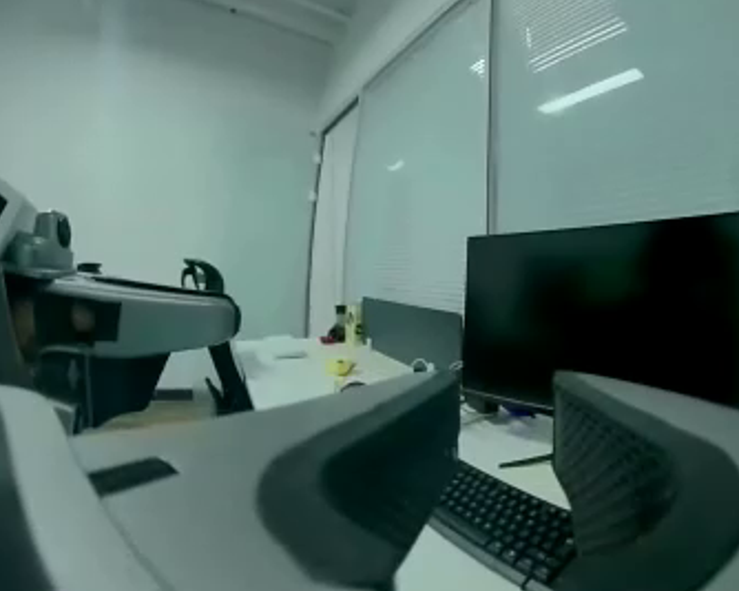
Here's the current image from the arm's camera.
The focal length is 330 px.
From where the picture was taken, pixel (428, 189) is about 4.3 ft away.
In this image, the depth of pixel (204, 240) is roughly 9.4 ft.
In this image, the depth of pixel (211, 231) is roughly 9.4 ft.
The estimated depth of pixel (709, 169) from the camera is 1.3 ft.
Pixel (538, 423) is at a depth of 2.5 ft.
